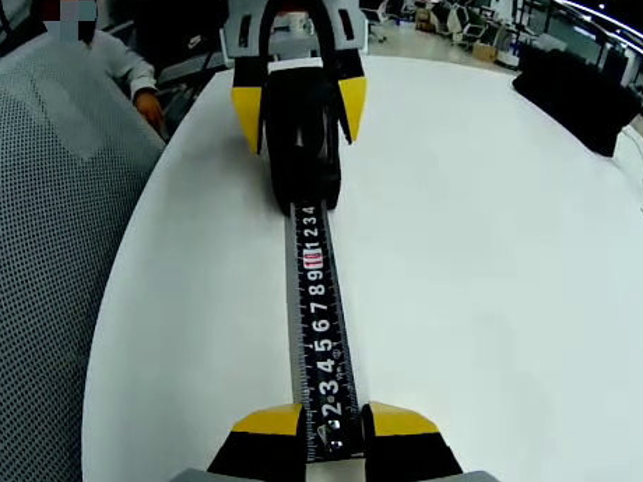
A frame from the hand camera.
Edge to edge, the tape measure seen at (323, 352) spans 2.2 cm.
The tape measure seen at (323, 352) lies at roughly 13.0 cm from the camera.
